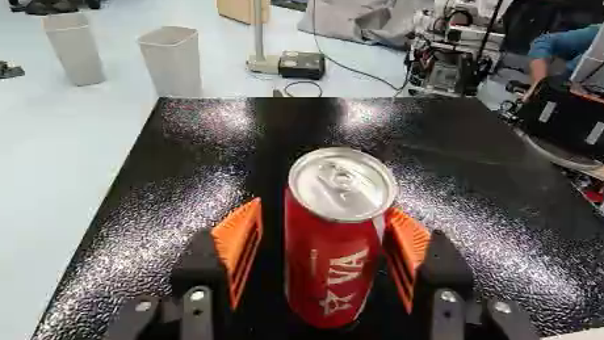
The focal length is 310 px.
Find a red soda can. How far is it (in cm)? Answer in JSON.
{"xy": [342, 191], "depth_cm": 16.3}
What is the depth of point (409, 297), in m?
0.140
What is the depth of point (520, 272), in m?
0.247
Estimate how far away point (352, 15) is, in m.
3.408
